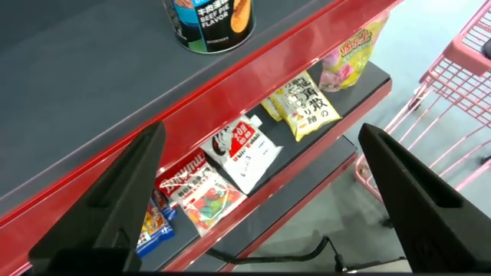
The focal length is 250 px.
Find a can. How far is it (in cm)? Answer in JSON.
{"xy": [212, 22], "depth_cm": 16.7}
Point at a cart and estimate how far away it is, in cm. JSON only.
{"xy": [420, 123], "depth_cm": 114.6}
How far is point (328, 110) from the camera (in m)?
0.627
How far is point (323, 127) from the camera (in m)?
0.622
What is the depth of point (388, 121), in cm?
117.8
